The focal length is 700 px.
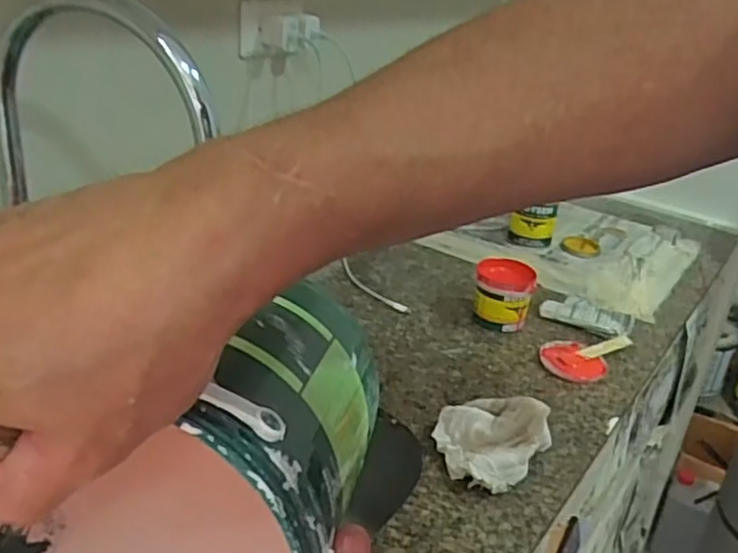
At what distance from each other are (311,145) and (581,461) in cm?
57.7

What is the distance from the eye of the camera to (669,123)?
25.3 centimetres

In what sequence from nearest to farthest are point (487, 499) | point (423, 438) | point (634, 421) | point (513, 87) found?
point (513, 87) < point (487, 499) < point (423, 438) < point (634, 421)

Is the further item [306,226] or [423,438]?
[423,438]

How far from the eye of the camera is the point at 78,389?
20.8 centimetres

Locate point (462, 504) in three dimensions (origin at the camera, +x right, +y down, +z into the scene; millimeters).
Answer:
(83, 203, 619)

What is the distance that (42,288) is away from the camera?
0.676ft

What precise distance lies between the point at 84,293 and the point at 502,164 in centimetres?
13.5

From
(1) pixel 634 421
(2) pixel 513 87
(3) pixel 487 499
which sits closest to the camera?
(2) pixel 513 87

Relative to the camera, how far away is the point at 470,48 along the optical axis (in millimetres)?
236

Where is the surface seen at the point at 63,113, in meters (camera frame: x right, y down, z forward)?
(-0.336, -0.180, 0.800)

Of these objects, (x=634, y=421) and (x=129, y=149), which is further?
(x=634, y=421)

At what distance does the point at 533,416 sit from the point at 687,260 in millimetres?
662

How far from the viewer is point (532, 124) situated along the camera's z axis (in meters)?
0.232

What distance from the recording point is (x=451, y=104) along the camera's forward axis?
0.226m

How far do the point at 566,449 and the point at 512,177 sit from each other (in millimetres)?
523

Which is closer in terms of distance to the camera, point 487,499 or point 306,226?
point 306,226

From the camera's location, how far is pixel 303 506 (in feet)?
0.891

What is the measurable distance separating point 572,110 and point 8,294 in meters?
0.185

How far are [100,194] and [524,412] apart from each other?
50.8cm

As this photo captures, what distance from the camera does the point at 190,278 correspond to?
0.660 feet

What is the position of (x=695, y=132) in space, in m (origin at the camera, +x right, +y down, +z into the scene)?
(0.126, -0.056, 0.262)

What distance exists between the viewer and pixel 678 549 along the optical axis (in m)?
1.730
